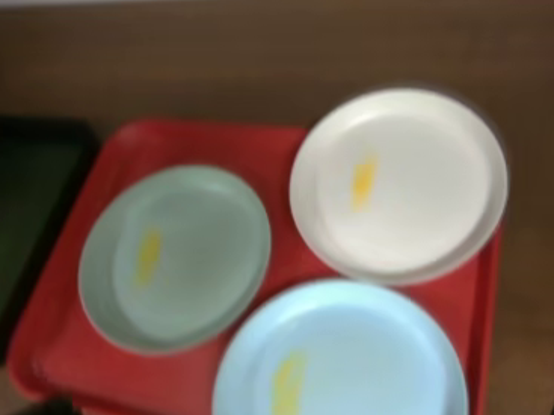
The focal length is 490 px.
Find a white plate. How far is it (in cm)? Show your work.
Pixel: (399, 175)
Edges: (290, 187), (506, 187)
Span in pixels = 506 - 290 = 216 px
True span: about 18.6 cm
Distance = focal length * true span / span in pixels = 490 * 18.6 / 216 = 42.2 cm
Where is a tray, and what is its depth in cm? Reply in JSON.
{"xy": [148, 391], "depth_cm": 41.2}
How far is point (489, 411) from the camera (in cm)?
35.8
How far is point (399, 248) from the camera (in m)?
0.42
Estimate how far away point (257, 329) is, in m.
0.40
